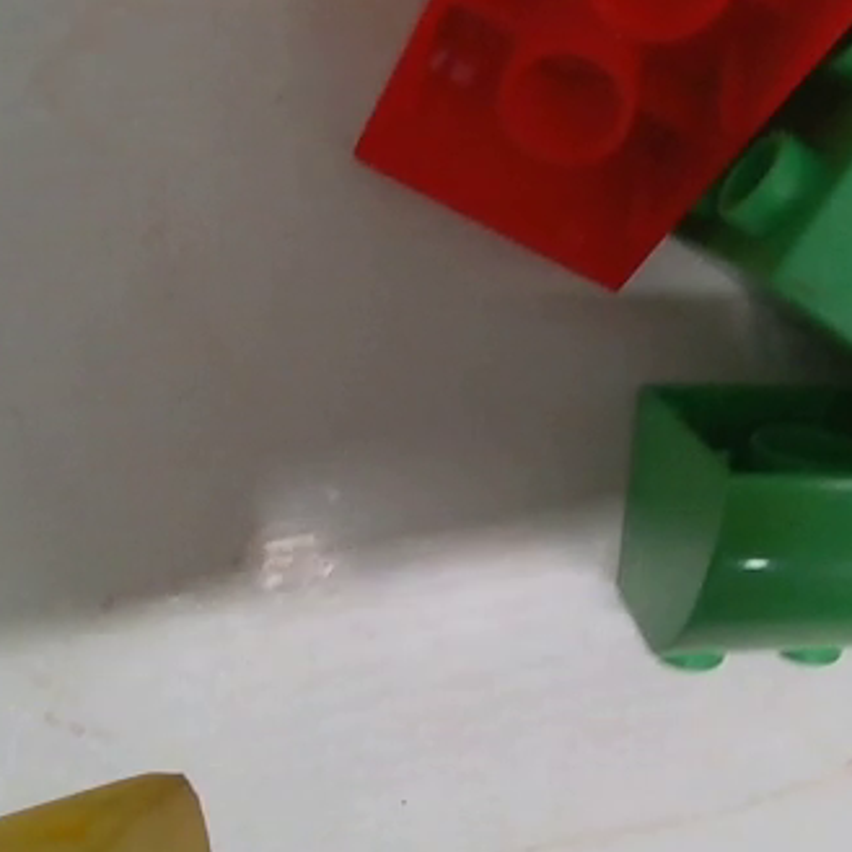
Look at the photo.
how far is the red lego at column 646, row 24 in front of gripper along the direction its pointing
2.9 centimeters
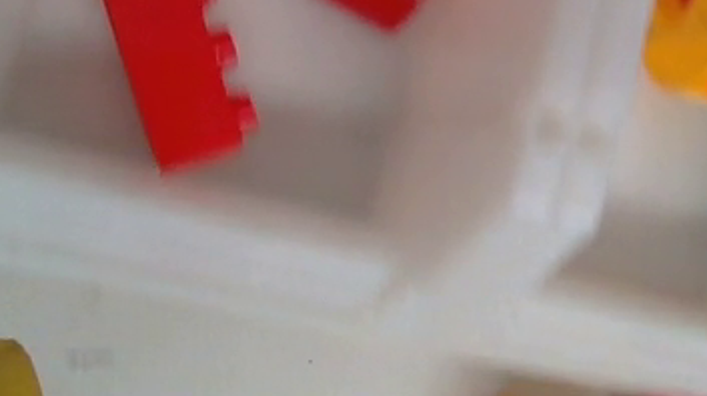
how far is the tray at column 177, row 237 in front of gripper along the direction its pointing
6.7 centimeters
